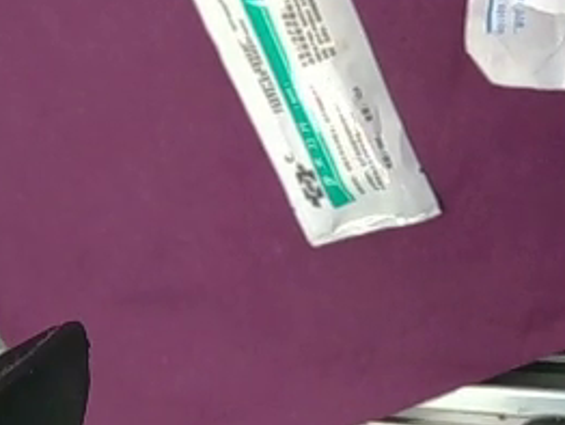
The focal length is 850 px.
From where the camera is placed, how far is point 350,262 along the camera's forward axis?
264 mm

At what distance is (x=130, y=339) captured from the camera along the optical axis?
1.082 feet

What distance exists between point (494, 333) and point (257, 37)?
111 mm

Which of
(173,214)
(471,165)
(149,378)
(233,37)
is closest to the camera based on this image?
(471,165)

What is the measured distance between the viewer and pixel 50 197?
0.319m

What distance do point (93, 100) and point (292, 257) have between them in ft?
0.280

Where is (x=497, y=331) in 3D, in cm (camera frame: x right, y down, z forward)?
(6.4, 3.5, 24.7)

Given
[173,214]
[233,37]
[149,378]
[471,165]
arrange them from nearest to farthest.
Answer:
[471,165] < [233,37] < [173,214] < [149,378]

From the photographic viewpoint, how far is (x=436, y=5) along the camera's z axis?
0.711 feet

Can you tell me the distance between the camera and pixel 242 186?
27.3 centimetres

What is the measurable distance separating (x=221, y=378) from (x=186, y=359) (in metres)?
0.015

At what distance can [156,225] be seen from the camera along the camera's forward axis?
0.299 m

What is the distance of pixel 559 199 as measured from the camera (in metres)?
0.221

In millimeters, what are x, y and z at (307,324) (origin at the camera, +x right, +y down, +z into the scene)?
(9, 38, 284)

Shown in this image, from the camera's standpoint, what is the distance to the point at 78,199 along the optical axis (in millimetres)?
313

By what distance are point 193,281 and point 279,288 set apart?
0.036 meters

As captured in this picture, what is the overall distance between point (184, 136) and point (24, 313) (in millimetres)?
125

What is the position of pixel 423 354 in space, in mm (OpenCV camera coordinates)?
(45, 45, 264)

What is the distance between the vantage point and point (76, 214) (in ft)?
1.039

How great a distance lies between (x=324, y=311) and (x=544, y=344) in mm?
72

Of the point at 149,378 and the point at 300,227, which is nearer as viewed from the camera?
the point at 300,227

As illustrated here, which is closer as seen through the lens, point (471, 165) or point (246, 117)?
point (471, 165)

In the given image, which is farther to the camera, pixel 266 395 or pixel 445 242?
pixel 266 395
